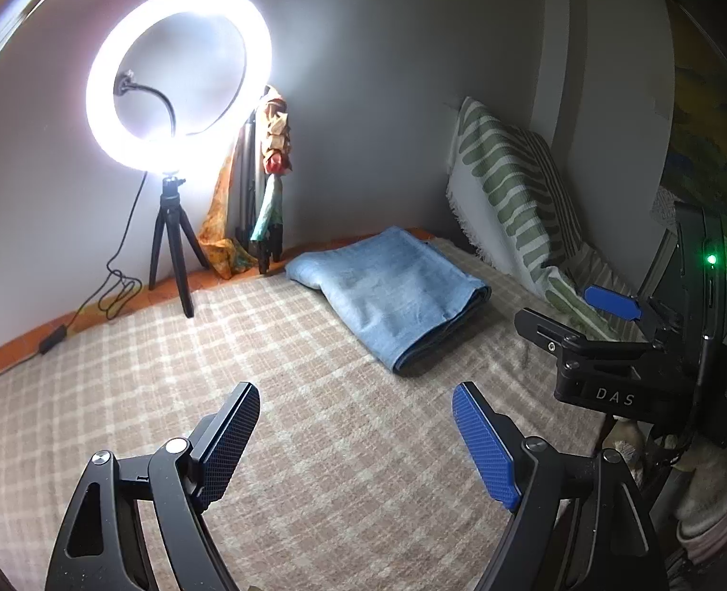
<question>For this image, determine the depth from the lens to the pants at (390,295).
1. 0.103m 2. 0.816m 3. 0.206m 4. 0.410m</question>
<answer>4.</answer>
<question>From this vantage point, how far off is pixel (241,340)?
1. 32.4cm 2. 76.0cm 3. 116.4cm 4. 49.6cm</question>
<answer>1.</answer>
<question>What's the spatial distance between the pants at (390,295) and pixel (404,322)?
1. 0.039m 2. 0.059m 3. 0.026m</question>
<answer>2.</answer>
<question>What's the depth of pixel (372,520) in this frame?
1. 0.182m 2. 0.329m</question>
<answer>1.</answer>
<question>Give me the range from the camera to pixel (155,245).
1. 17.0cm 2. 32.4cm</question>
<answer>2.</answer>
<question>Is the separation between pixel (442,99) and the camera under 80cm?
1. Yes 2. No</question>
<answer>1.</answer>
